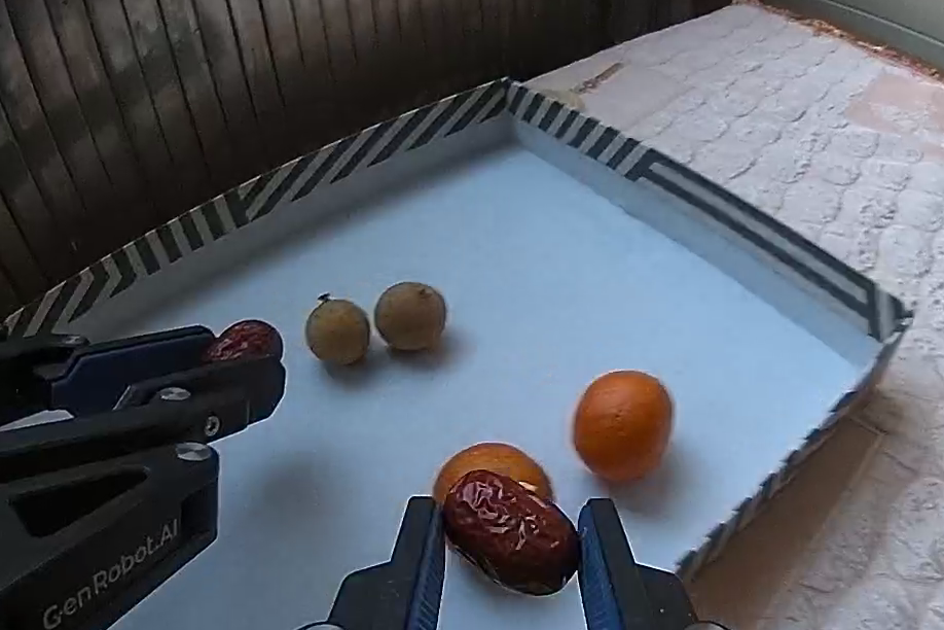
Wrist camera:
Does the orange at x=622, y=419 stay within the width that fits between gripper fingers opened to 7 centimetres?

yes

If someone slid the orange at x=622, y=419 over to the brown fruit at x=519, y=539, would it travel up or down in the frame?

down

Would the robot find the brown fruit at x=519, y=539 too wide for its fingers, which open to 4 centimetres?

no

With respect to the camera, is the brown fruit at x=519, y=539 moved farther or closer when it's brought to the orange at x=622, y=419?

farther

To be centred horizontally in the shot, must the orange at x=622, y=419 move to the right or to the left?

left

